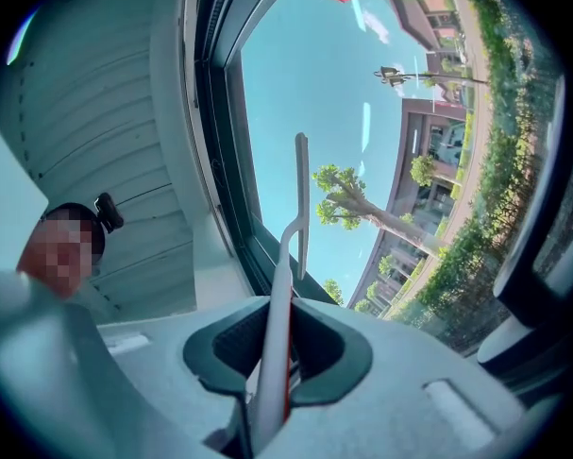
Q: Okay, point (180, 244) versus point (165, 219): which one's closer to the camera?
A: point (165, 219)
Q: please estimate depth for point (178, 135)
A: 816 mm
Q: Between point (187, 144) and point (229, 269), which is at greater depth?
A: point (187, 144)
Q: Has point (208, 222) got more than 2400 mm of space between it and the camera? Answer yes or no.
A: no
Q: How far into the scene is point (159, 149), counting from the camera?
A: 908 mm
